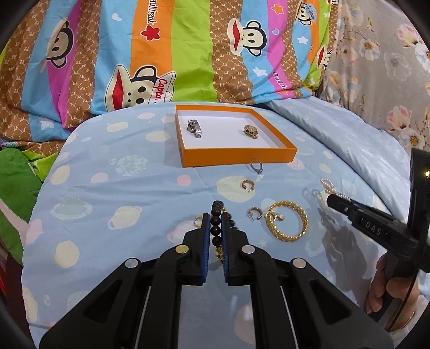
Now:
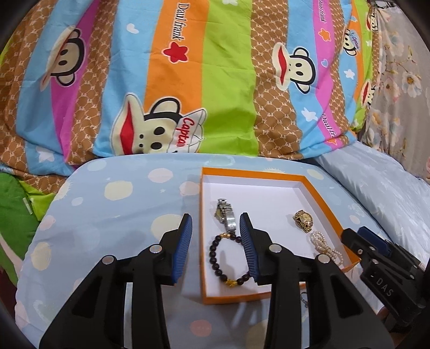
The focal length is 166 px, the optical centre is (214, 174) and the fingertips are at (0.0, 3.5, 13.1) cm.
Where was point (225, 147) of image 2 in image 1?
[192, 97]
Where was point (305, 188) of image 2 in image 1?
[255, 117]
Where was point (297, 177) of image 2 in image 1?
[247, 109]
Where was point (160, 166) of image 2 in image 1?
[145, 111]
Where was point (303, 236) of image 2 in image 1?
[252, 141]
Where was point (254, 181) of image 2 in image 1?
[213, 112]
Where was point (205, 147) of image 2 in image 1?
[176, 97]
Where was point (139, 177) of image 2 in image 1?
[130, 118]
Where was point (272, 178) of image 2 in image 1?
[228, 111]
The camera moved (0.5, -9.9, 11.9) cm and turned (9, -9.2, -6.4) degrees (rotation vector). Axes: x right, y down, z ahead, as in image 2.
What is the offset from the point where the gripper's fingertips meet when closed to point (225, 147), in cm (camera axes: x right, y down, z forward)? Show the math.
Same point in image 1: (192, 97)
Lens distortion: too large to triangulate
Depth by eye ≈ 37.7 cm
Right of the camera = (x - centre x) × depth / focal length = (225 - 214) × 37.7 / 166 = 2.5 cm
Down from the camera = (y - centre y) × depth / focal length = (147 - 174) × 37.7 / 166 = -6.1 cm
Offset = (right, down, depth) - fingertips = (2.5, -6.1, 37.7) - (0.0, 3.5, 13.1) = (2.5, -9.6, 24.6) cm
Would the fingertips close on that exact spot? no
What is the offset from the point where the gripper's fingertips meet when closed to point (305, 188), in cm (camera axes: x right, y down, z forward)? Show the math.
Same point in image 1: (255, 117)
Lens distortion: too large to triangulate
Depth by eye ≈ 28.8 cm
Right of the camera ≈ 17.8 cm
Down from the camera ≈ 2.7 cm
Offset = (right, down, depth) - fingertips = (17.8, 2.7, 28.8) - (0.0, 3.5, 13.1) = (17.8, -0.8, 15.7) cm
Would the fingertips close on that exact spot? no
